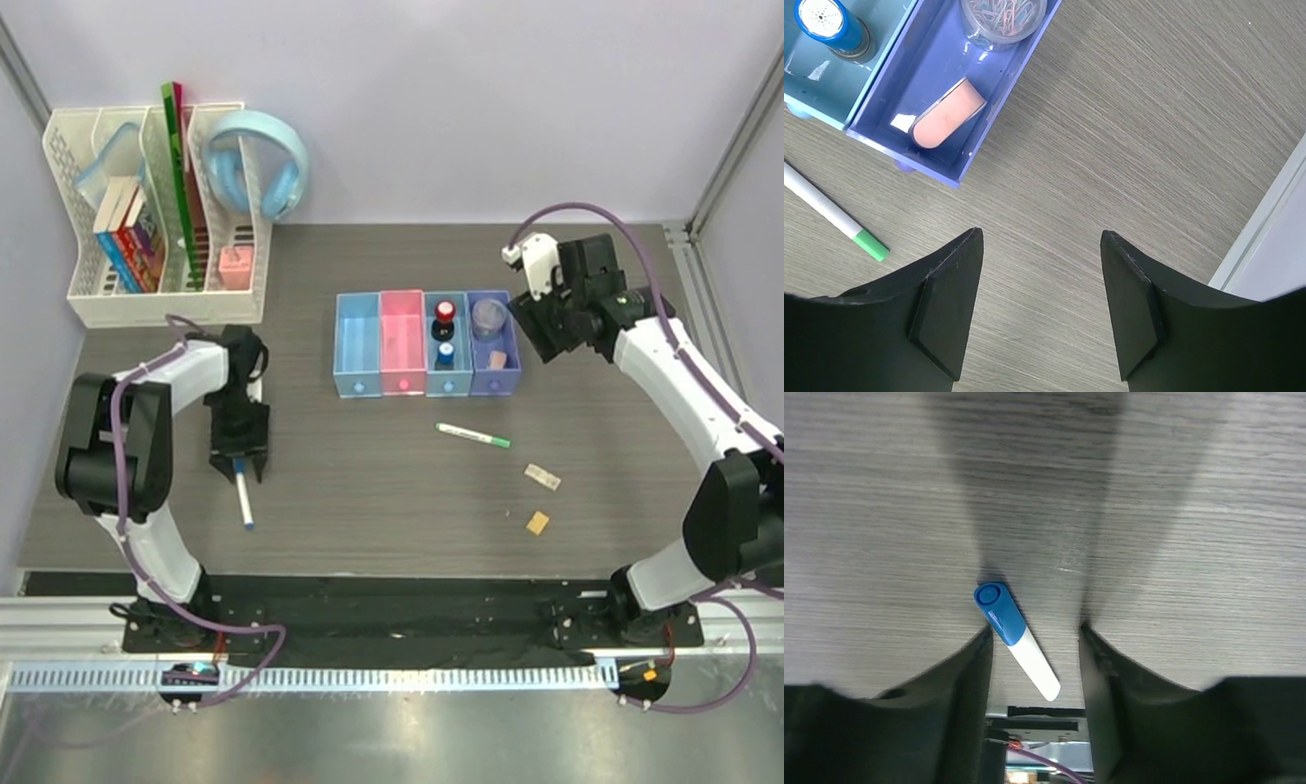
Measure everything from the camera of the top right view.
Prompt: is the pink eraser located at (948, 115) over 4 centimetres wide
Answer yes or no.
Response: no

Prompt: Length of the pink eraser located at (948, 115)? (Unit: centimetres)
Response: 6.2

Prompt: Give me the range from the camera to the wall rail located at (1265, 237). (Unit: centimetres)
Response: 41.7

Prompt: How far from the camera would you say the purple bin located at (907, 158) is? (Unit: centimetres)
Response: 20.3

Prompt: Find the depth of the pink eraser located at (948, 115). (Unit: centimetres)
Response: 24.0

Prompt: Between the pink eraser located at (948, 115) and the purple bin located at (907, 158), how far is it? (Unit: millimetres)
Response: 54

